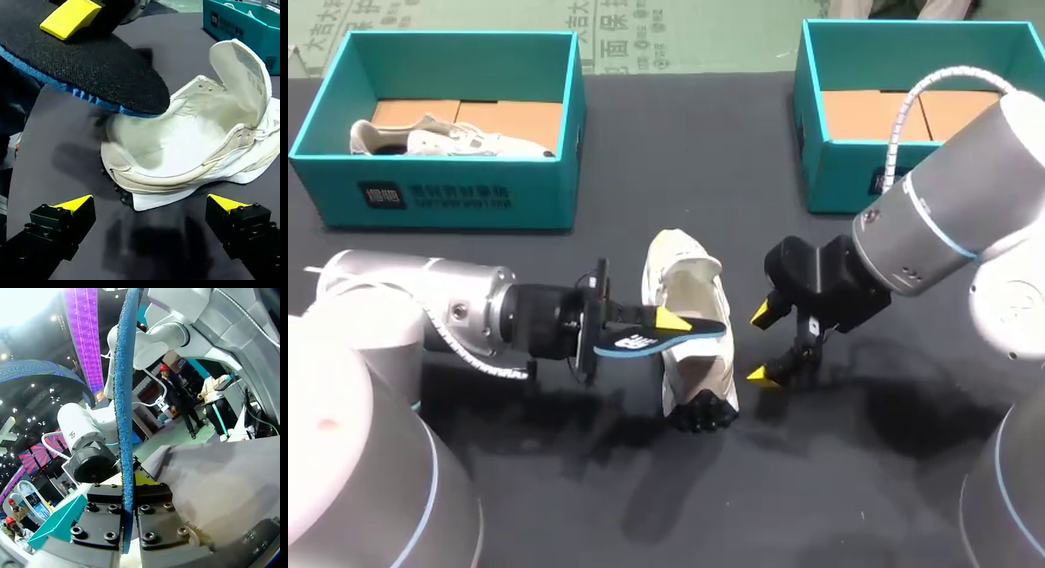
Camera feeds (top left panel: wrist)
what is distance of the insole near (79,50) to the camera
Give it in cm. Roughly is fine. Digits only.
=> 8
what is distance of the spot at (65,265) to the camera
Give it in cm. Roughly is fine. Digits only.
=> 16
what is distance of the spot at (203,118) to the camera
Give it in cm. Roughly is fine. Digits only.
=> 20
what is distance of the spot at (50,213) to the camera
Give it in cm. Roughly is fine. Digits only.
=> 7
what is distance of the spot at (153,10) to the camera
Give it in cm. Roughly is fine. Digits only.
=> 337
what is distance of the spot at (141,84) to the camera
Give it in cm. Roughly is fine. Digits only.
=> 10
